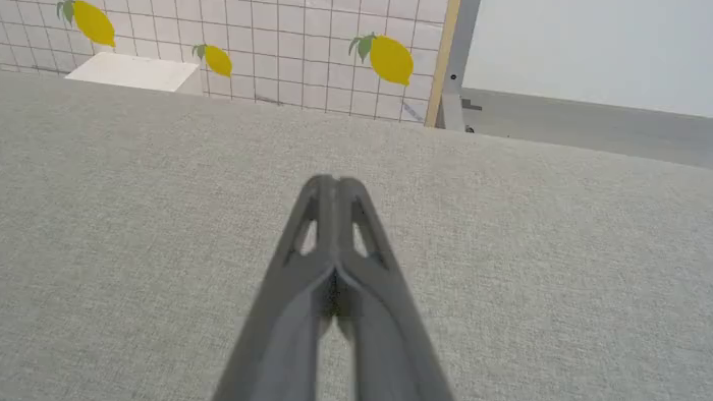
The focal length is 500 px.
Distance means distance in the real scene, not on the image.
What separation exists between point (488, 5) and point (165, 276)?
921 mm

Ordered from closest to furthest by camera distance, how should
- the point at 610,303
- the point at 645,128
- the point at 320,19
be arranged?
1. the point at 610,303
2. the point at 320,19
3. the point at 645,128

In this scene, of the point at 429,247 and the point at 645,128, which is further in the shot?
the point at 645,128

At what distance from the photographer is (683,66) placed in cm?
102.4

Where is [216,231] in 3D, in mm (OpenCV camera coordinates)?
(-83, 18, 296)

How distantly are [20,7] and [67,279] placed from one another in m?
0.943

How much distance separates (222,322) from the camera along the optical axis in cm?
25.1

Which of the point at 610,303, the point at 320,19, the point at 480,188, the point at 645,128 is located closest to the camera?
the point at 610,303

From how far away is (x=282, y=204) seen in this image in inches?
12.66

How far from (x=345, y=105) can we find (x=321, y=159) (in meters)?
0.608

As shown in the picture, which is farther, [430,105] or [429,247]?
[430,105]

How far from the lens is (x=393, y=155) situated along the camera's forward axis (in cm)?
38.6

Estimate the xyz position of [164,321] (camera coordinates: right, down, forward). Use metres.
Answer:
(-0.094, 0.059, 0.248)

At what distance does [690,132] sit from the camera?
111.5 cm

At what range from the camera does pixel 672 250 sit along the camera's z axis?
0.337 metres

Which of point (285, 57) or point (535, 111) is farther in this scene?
point (535, 111)

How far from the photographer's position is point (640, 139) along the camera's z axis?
1.140 m

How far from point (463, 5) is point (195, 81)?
1.819ft

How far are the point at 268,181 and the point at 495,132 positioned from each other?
87.4 centimetres

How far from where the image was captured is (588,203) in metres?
0.365

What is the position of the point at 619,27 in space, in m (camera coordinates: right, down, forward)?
(0.518, -0.340, 0.990)

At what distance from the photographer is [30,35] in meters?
0.955

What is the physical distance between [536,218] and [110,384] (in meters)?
0.266
